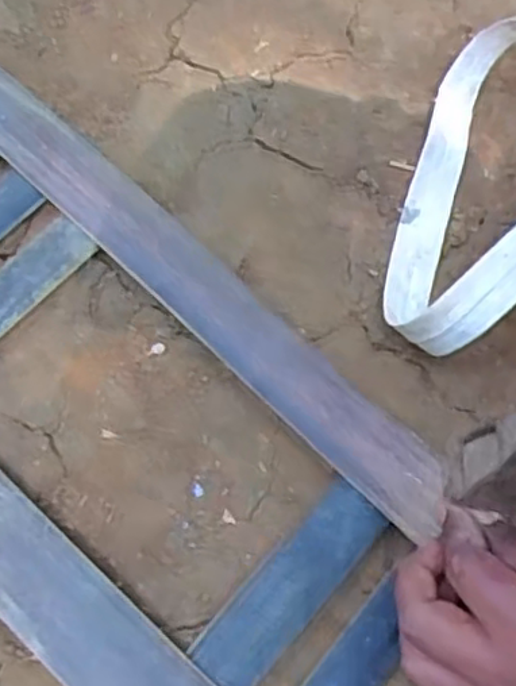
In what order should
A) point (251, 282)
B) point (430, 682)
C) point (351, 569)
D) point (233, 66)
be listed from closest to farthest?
1. point (430, 682)
2. point (351, 569)
3. point (251, 282)
4. point (233, 66)

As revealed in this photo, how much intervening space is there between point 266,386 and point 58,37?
0.27 meters

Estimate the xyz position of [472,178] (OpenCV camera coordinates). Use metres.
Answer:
(0.130, -0.100, 0.496)

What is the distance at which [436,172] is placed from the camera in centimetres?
49.1

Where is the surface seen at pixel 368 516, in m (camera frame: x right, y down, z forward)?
(0.056, 0.088, 0.419)

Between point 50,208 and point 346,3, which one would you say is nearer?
point 50,208

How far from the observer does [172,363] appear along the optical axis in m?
0.45

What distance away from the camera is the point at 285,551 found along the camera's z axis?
0.42 metres

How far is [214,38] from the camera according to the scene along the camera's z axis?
0.52m

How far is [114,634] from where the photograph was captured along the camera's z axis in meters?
0.38

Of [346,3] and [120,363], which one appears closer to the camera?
[120,363]

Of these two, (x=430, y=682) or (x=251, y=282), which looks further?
(x=251, y=282)

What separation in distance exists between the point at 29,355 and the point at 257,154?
181 mm

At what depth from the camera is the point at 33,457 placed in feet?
1.40

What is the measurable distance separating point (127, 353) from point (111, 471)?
0.07 metres

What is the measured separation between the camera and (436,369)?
46.1 cm

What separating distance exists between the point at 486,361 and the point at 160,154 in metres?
0.23

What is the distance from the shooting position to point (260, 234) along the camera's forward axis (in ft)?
1.55

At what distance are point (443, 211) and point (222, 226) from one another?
13.3 centimetres

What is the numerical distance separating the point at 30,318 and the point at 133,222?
7.8cm

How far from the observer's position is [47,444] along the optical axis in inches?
16.99

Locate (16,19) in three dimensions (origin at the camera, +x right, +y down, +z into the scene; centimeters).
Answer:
(-15.7, -21.0, 51.6)

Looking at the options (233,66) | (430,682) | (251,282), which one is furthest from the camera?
(233,66)
